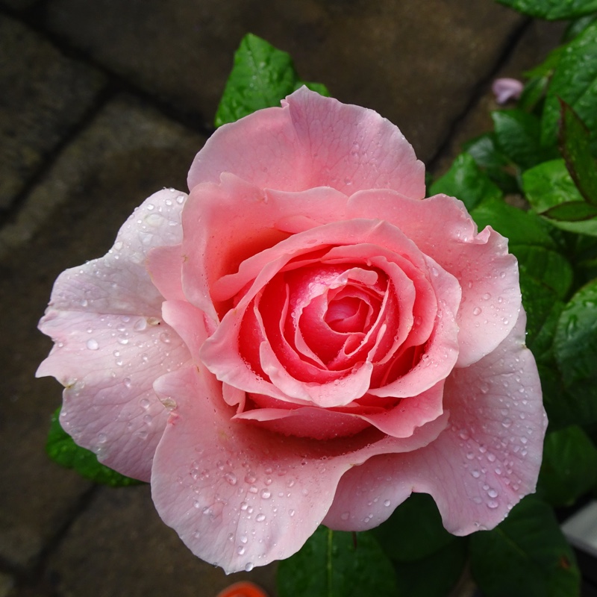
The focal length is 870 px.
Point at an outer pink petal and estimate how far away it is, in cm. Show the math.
Position in the image: (248, 475)
Endpoints: (154, 469), (431, 439)
Apparent span = sqrt((431 - 154)**2 + (469 - 439)**2) = 279 px
Real span ~ 5.3 cm
Distance from the camera = focal length * real span / apparent span = 870 * 5.3 / 279 = 16.5 cm
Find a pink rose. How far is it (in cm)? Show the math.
Position in the image: (303, 342)
Endpoints: (49, 308), (538, 379)
Apparent span = sqrt((538 - 49)**2 + (379 - 308)**2) = 494 px
Real span ~ 9.7 cm
Distance from the camera = focal length * real span / apparent span = 870 * 9.7 / 494 = 17.1 cm
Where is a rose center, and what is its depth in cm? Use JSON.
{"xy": [346, 315], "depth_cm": 17.3}
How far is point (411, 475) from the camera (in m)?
0.169
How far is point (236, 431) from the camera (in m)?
0.174
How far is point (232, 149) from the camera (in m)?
0.176
